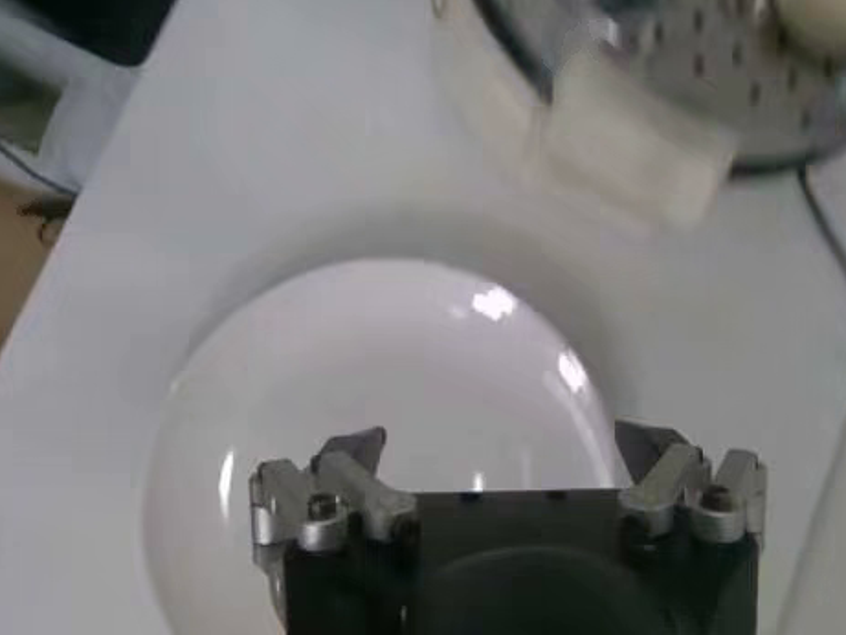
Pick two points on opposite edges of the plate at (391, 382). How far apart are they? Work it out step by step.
Physical size ≈ 28.7 cm
Opposite edges: (143, 511), (561, 339)
Size in the image = √((561 − 143)² + (511 − 339)²) = 452 px
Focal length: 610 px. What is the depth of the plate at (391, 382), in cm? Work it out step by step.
Depth = focal length × physical size ÷ size in the image = 610 × 28.7 ÷ 452 = 38.7 cm
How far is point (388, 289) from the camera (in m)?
0.409
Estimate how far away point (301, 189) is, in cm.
42.4
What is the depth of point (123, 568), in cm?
39.3
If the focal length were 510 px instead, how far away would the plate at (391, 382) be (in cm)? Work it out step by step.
Depth = focal length × physical size ÷ size in the image = 510 × 28.7 ÷ 452 = 32.4 cm
